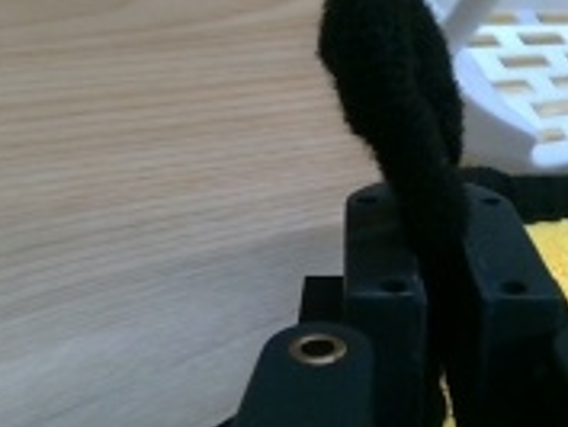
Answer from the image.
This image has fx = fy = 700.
**Question:** What's the range from the camera to the surface at (81, 33)?
**Answer:** About 6.5 inches

**Question:** what depth is the surface at (284, 174) at
**Answer:** About 6.3 inches

**Question:** what is distance of the surface at (27, 338) to the camera
**Answer:** About 4.7 inches

**Question:** Farther one, the surface at (296, 184) or the surface at (197, 8)?
**Answer:** The surface at (197, 8)

**Question:** Is distance camera to the surface at (261, 117) smaller than 3.6 inches?
**Answer:** Nope

**Question:** 10 inches — is the surface at (223, 123) closer than that to the camera?
**Answer:** Yep

